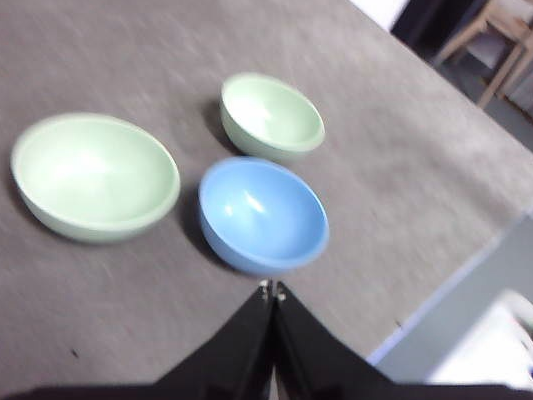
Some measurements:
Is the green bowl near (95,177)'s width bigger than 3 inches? yes
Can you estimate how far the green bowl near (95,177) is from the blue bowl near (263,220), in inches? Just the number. 7.1
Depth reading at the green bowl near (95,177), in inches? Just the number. 17.8
